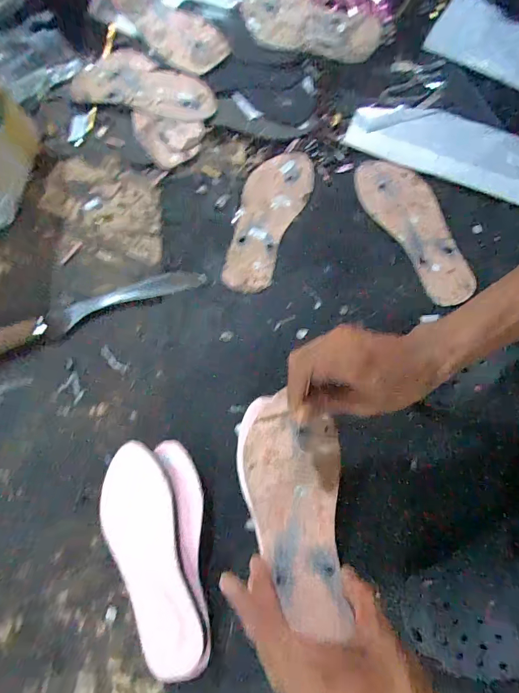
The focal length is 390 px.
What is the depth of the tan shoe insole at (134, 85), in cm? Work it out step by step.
Edges: (72, 79), (217, 103)
Real size ≈ 23.9 cm
Size in the image = √((217 - 72)² + (103 - 79)²) = 147 px
Distance from the camera = focal length × real size / size in the image = 390 × 23.9 / 147 = 63.4 cm
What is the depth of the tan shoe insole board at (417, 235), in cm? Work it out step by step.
Edges: (366, 160), (468, 299)
Real size ≈ 24.7 cm
Size in the image = √((468 - 366)² + (299 - 160)²) = 172 px
Distance from the camera = focal length × real size / size in the image = 390 × 24.7 / 172 = 56.0 cm
